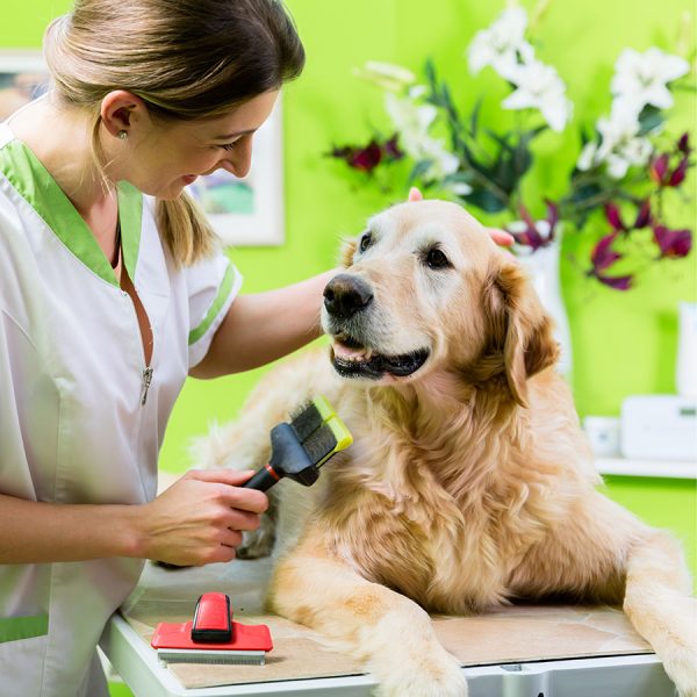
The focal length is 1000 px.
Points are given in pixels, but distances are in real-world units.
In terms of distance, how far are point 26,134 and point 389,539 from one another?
0.73 meters

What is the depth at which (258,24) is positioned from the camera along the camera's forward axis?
123cm

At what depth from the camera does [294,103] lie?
330cm

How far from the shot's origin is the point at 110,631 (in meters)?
1.31

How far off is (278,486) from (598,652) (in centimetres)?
60

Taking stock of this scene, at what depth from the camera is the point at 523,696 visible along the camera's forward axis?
1.04 metres

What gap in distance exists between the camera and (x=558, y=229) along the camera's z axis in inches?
119

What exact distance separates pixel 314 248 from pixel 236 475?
209cm

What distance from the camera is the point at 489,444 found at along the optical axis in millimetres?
1352

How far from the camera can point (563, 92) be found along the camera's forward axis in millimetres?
3002

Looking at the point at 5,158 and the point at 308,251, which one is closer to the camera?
the point at 5,158

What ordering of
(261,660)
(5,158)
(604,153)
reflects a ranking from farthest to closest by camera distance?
(604,153) > (5,158) > (261,660)

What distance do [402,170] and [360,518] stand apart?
2.15 meters

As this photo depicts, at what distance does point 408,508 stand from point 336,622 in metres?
0.20

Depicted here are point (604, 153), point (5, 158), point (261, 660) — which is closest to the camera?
point (261, 660)

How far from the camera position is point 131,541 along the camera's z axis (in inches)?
49.5

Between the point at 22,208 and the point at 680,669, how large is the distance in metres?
0.95

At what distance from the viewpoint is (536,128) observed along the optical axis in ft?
9.78

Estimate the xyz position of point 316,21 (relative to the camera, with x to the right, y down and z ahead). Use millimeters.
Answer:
(-105, -1071, 3271)

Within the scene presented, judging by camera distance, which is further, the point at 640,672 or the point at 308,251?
the point at 308,251

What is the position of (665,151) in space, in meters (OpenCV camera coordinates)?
(0.94, -0.59, 2.97)

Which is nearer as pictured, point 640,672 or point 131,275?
point 640,672

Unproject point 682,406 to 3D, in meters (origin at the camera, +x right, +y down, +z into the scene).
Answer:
(0.98, 0.17, 2.92)
